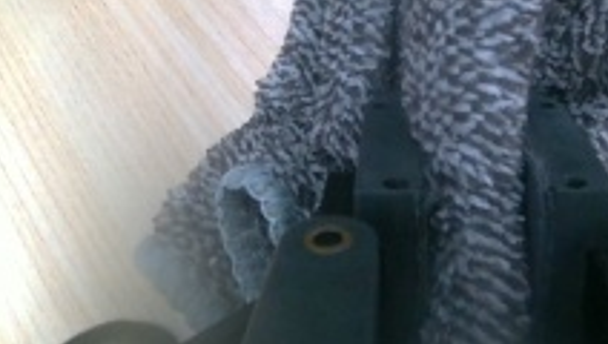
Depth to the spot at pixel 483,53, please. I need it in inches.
Approx. 3.0 inches
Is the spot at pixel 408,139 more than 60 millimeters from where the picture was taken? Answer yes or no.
Yes
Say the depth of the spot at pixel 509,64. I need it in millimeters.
Approx. 75 millimeters
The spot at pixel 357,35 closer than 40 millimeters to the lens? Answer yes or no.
No
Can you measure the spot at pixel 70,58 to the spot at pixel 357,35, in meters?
Approx. 0.084 meters
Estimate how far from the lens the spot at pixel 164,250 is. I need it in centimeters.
Approx. 10.7 centimeters
